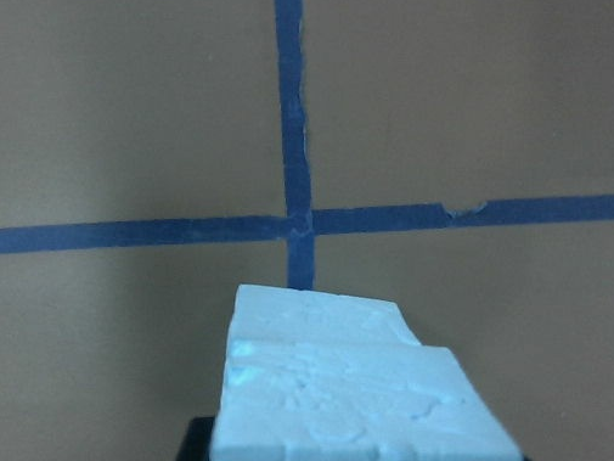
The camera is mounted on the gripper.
Along the camera's viewing axis, the surface at (484, 363) is 224 mm out.
Along the camera's viewing axis, the surface at (210, 392) is 225 mm out.
Along the camera's viewing axis, the surface at (429, 207) is 214 mm out.
Along the camera's viewing axis, the surface at (58, 276) is 216 mm out.
Along the camera's viewing axis, the surface at (347, 420) is 129 mm out.
Along the camera's viewing axis, the surface at (493, 241) is 216 mm out.
Looking through the camera, the surface at (569, 13) is about 203 mm away.
